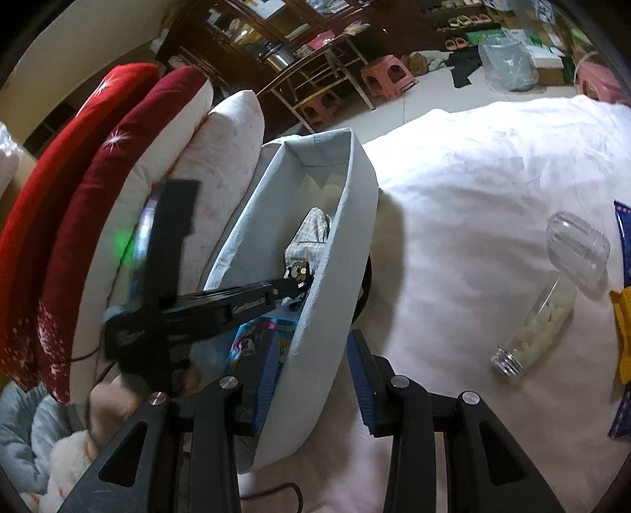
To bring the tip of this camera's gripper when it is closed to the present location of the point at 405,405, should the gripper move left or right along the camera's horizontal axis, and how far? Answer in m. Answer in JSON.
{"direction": "right", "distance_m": 0.028}

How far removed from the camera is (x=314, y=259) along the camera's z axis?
0.809 feet

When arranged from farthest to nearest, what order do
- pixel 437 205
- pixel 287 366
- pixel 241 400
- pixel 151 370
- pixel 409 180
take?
pixel 409 180 > pixel 437 205 > pixel 287 366 > pixel 151 370 > pixel 241 400

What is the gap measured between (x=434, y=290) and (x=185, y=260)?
0.883 feet

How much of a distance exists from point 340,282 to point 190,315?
0.347 feet

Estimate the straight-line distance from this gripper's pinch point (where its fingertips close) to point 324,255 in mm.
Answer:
68

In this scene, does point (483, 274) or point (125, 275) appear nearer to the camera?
point (483, 274)

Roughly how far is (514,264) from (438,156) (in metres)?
0.175

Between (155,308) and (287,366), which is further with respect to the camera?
(287,366)

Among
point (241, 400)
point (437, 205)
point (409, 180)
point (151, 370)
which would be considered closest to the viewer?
point (241, 400)

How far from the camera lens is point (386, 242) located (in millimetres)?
248

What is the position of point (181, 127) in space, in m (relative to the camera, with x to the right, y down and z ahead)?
(-0.176, -0.202, 0.250)

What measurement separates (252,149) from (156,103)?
0.175 metres

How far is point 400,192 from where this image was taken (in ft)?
0.865

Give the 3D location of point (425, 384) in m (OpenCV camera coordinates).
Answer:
(0.088, 0.083, 0.160)

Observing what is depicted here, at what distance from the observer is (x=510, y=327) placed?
0.435 feet

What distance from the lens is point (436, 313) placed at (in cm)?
18.1

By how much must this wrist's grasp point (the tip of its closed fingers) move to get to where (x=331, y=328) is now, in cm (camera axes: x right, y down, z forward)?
(1.3, 0.1, 4.2)

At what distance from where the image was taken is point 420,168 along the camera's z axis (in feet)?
0.855

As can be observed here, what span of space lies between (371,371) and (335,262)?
10.0 centimetres

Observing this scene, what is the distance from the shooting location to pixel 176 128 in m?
0.241

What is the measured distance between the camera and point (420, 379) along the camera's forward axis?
165 millimetres

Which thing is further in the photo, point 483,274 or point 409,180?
point 409,180

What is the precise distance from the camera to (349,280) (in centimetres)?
18.5

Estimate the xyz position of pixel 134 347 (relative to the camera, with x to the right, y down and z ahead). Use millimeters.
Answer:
(-85, 34, 90)

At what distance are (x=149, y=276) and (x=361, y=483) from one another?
21.3cm

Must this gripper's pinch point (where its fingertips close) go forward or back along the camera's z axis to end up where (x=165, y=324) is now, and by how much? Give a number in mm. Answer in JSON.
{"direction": "back", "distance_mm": 24}
